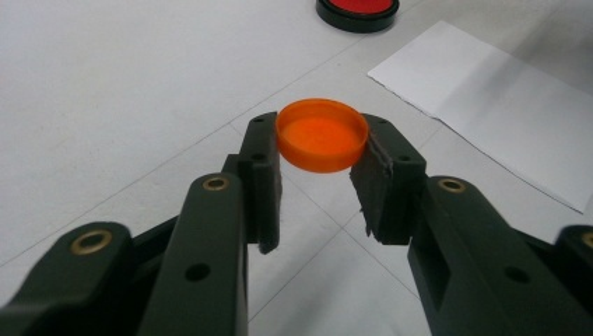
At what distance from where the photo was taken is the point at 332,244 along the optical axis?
14.8 centimetres

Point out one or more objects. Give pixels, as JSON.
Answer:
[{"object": "orange cap", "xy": [322, 136]}]

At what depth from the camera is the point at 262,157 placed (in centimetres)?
8.6

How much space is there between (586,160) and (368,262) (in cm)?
16.0

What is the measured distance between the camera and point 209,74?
0.678 ft

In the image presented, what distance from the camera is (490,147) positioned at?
188 millimetres

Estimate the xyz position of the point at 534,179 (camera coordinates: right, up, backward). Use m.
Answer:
(0.140, -0.007, -0.177)

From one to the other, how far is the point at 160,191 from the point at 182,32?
0.446ft

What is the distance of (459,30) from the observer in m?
0.26

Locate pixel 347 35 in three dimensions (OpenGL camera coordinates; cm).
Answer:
(4.0, 10.6, -24.1)

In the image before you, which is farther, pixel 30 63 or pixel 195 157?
pixel 30 63

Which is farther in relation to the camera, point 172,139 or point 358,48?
point 358,48

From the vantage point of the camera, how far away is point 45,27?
0.22 meters

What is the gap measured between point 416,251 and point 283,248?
0.250ft

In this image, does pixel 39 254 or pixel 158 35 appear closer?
pixel 39 254

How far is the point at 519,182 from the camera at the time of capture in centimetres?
17.5

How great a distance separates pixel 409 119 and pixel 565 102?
0.12 m

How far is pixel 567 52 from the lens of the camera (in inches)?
9.78
